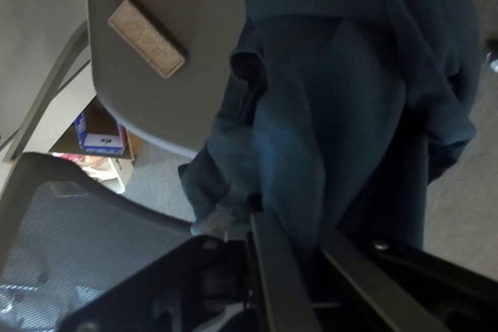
(1) Moving sideways, through which edge could the blue-and-white carton near (100, 136) leave the frame after the shorter trip: right or left?
Solution: left
(2) Cutting the print down the middle and keeping only the left piece, would you still have most of the oblong block near (147, 39)?
Solution: yes
(3) Is there more horizontal room between the oblong block near (147, 39) and the right edge of the photo than between it and the left edge?
Solution: yes
